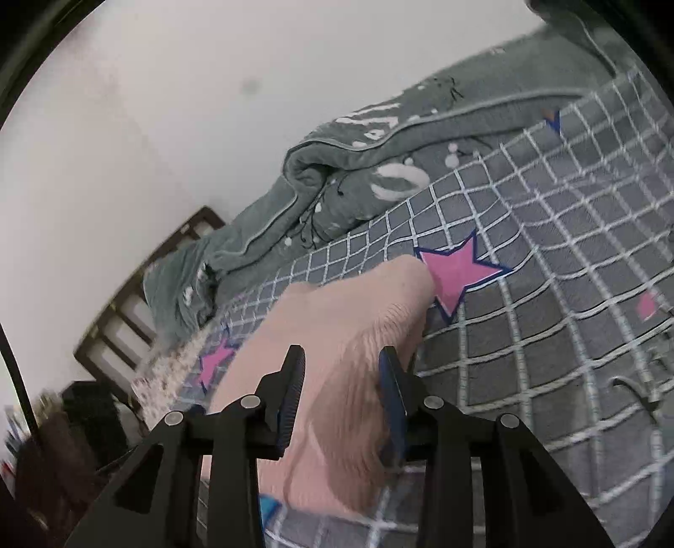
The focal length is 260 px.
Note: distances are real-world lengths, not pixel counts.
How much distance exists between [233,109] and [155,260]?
0.71 metres

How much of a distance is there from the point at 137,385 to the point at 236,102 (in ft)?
3.66

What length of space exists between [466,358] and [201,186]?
4.365 ft

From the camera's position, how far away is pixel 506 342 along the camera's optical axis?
0.496 feet

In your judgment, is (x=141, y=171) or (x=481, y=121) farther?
(x=141, y=171)

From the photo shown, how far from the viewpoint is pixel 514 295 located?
0.17 metres

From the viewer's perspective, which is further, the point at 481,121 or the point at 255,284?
the point at 255,284

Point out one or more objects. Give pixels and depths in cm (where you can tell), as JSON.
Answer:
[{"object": "dark headboard", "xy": [139, 304], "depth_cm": 85.5}, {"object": "garment", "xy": [350, 312]}]

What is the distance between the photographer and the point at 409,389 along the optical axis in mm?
81

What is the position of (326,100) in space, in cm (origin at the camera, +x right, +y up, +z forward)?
(-4.9, 58.6, 66.5)

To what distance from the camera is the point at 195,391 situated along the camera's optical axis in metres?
0.42

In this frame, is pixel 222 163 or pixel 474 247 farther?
pixel 222 163

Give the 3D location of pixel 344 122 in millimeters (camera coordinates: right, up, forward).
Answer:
(5, 370, 500)

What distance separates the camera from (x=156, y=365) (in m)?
0.76

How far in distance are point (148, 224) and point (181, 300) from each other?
1.691ft

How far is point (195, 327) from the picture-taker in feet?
2.52

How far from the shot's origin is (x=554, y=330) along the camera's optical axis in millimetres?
125

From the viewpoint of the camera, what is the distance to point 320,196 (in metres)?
0.47
